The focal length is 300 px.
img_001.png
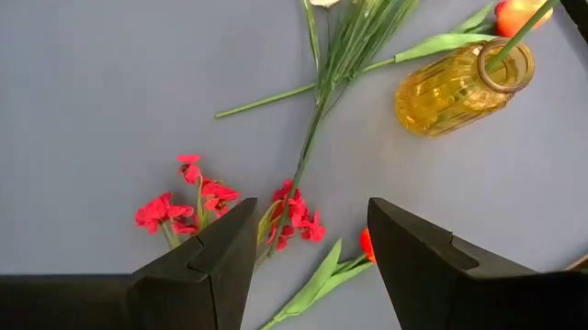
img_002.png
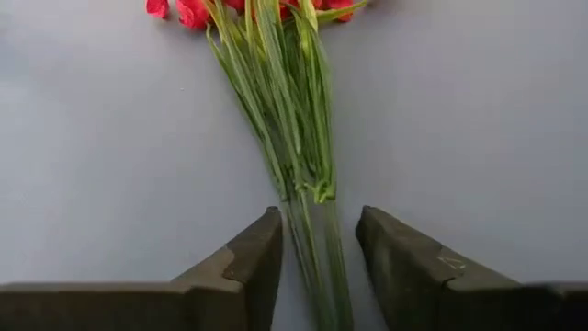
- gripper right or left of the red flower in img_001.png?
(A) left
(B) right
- (B) right
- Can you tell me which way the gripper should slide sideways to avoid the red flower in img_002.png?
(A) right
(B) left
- (A) right
